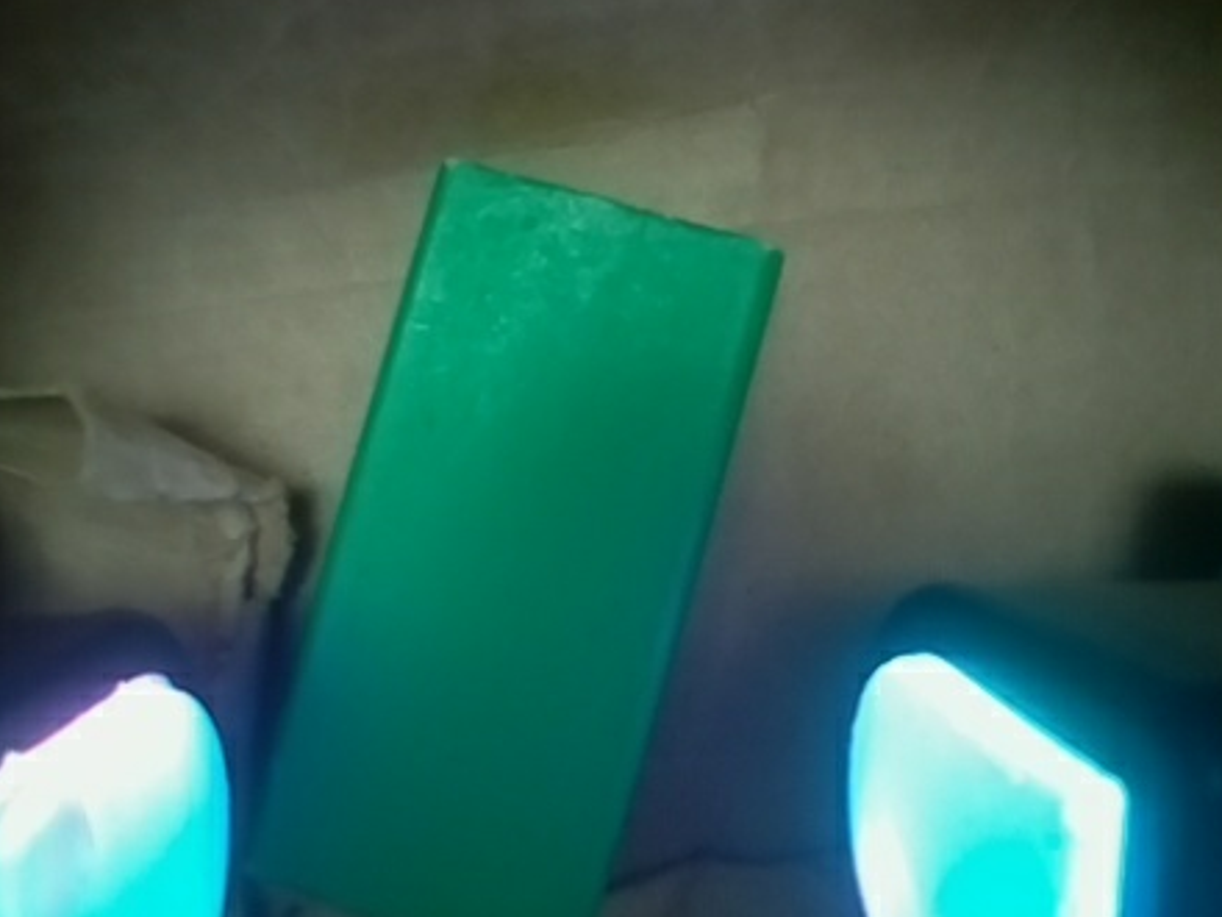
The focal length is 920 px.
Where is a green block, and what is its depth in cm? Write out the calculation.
Location: (523, 562)
Endpoints: (341, 515), (684, 617)
Size in the image = sqrt((684 - 341)^2 + (617 - 515)^2) = 358 px
True size ≈ 2.7 cm
Distance from the camera = focal length * true size / size in the image = 920 * 2.7 / 358 = 6.9 cm
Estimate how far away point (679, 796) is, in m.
0.085
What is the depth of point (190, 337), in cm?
8.6
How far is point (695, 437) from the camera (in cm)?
7.0
